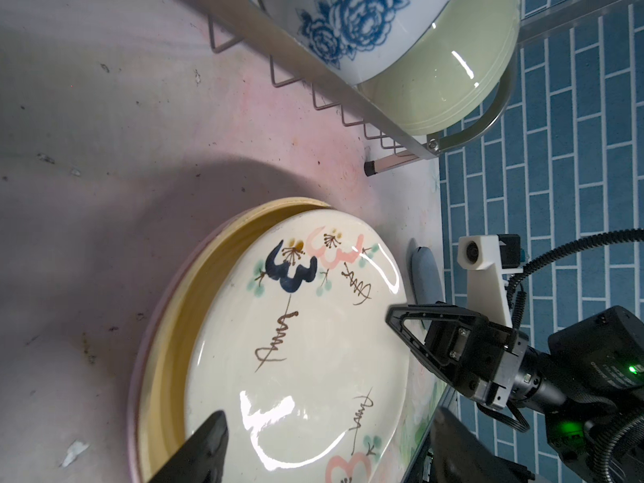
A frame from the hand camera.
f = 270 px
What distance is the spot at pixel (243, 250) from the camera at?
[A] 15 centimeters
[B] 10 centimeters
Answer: A
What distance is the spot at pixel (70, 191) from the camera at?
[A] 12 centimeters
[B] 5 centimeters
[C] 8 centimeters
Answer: A
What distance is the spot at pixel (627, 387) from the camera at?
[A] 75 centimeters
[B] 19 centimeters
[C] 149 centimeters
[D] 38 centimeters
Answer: B
